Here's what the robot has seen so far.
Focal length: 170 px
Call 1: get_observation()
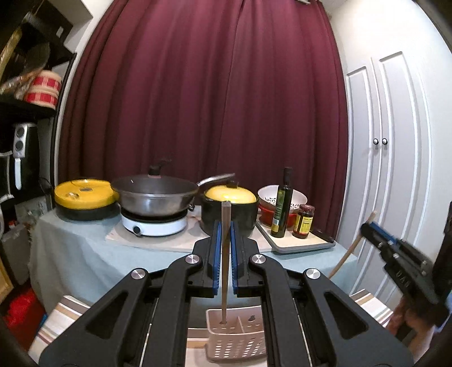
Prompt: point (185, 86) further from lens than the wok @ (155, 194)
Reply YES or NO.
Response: YES

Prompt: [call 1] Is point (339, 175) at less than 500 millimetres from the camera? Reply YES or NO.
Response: NO

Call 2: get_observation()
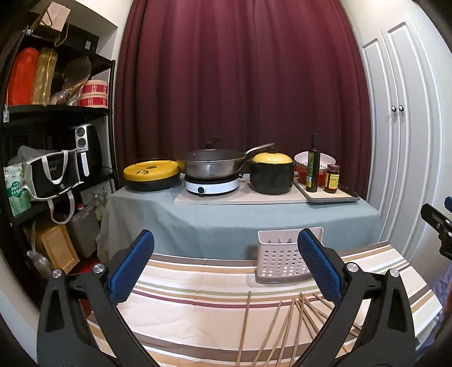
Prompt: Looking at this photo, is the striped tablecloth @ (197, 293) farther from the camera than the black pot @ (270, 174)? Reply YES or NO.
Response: NO

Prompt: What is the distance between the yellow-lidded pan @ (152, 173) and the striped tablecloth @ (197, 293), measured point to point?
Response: They're about 543 millimetres apart.

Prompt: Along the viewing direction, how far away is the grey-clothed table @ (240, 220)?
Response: Roughly 658 millimetres.

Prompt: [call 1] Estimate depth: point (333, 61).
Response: Depth: 777 millimetres.

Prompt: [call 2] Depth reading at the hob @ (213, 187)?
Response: That's 738 millimetres.

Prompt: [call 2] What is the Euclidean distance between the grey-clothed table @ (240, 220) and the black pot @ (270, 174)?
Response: My estimate is 247 millimetres.

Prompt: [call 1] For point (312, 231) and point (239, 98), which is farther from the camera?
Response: Point (239, 98) is further.

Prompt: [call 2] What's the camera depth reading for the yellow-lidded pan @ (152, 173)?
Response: The depth is 737 millimetres.

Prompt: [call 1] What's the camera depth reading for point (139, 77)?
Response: I'd estimate 768 millimetres.

